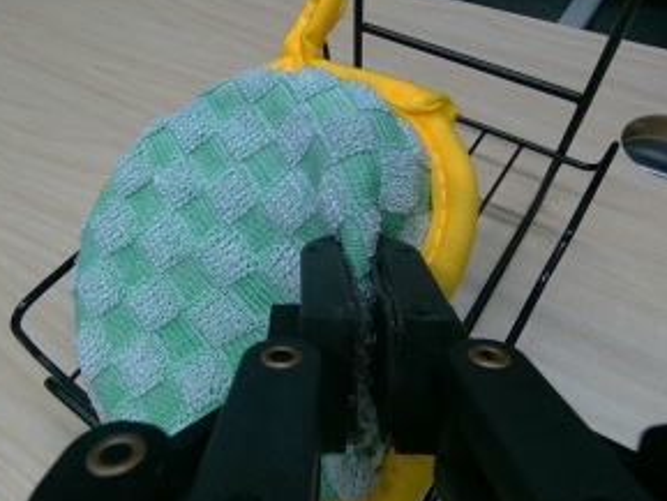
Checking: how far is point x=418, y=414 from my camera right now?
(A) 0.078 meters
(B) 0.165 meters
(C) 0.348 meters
(A) 0.078 meters

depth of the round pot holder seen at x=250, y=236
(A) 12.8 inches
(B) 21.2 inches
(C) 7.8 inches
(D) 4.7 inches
(D) 4.7 inches

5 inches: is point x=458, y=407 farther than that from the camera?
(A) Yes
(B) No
(B) No

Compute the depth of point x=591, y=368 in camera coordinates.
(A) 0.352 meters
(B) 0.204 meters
(B) 0.204 meters

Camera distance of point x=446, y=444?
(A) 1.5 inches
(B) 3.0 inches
(B) 3.0 inches

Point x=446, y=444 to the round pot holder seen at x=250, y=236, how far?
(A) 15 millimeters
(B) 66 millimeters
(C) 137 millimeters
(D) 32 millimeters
(B) 66 millimeters

